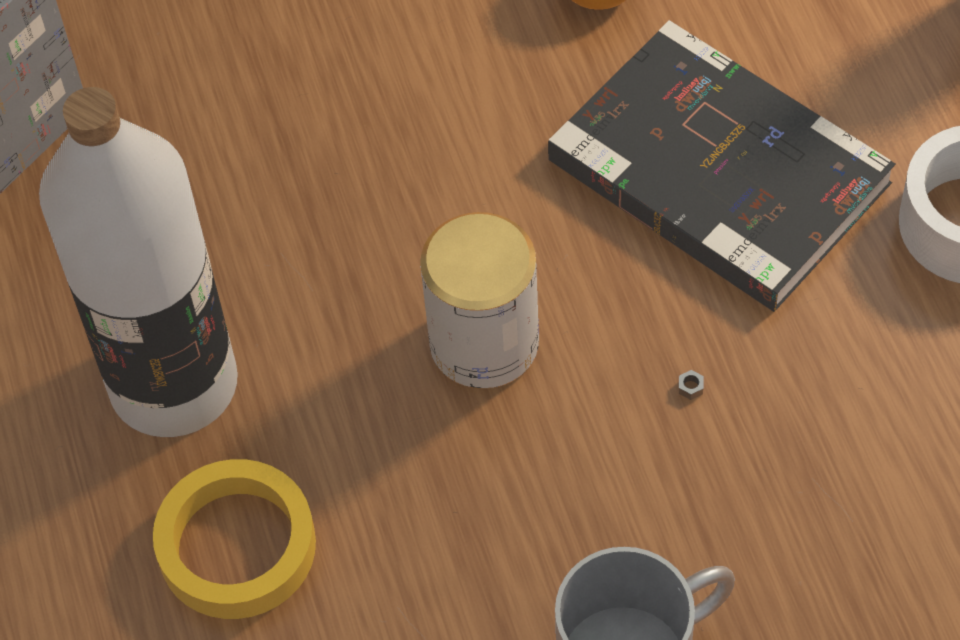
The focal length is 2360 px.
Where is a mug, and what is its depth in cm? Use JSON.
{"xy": [635, 597], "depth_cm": 148.0}
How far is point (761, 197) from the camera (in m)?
1.627
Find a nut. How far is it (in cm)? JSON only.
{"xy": [693, 378], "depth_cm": 157.9}
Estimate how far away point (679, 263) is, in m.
1.630
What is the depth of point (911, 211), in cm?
159.7
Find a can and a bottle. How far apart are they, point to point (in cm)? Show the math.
Can: at (481, 299), depth ≈ 149.3 cm
Bottle: at (138, 269), depth ≈ 140.0 cm
Gap across the image ≈ 20.4 cm
Depth gap = 149.3 − 140.0 = 9.3 cm
Straight-line distance = √(gap across the image² + depth gap²) = √(20.4² + 9.3²) = 22.4 cm
